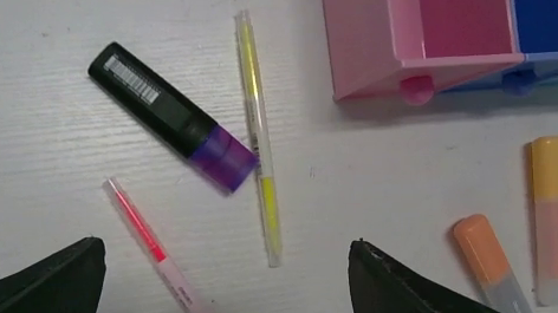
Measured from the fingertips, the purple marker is 127 millimeters away.
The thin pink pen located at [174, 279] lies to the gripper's left.
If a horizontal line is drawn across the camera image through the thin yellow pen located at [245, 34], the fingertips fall below it.
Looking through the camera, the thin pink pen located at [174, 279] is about 260 millimeters away.
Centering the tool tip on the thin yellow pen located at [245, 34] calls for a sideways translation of 7 millimeters to the right.
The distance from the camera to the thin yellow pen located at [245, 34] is 275 millimeters.
